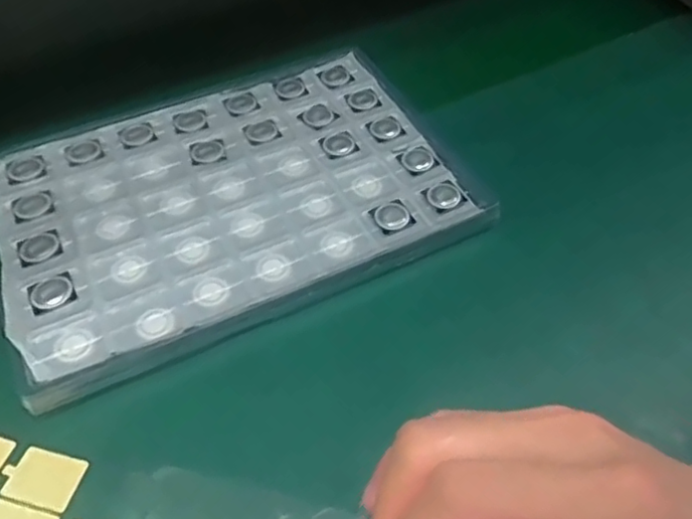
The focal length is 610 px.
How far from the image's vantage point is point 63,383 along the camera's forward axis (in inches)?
13.99

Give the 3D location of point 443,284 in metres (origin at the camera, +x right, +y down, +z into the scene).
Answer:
(0.067, 0.017, 0.416)

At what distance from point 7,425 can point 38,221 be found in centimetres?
14.6

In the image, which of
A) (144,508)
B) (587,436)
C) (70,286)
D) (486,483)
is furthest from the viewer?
(70,286)

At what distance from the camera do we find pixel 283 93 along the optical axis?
0.526m

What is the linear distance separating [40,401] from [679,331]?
1.288 feet

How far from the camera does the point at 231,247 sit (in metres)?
0.418

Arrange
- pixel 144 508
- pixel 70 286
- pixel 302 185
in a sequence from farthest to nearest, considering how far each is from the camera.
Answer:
pixel 302 185, pixel 70 286, pixel 144 508

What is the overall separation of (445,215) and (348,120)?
0.126m

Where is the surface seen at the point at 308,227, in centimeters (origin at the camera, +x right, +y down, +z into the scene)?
(-2.5, -2.2, 42.6)

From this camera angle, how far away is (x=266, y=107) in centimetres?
51.1

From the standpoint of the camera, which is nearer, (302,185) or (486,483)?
(486,483)

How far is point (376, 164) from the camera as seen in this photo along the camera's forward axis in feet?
1.521

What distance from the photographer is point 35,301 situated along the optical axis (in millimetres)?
393

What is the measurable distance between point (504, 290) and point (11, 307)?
311mm

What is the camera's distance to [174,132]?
49.7 cm

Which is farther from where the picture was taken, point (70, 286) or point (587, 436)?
point (70, 286)

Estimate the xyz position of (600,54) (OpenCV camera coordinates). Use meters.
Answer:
(0.250, -0.202, 0.588)

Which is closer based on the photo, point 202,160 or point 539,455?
point 539,455

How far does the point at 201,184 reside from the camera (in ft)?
1.494

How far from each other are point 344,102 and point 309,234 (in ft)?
0.482

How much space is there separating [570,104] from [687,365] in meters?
0.301

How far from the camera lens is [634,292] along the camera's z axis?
16.11 inches
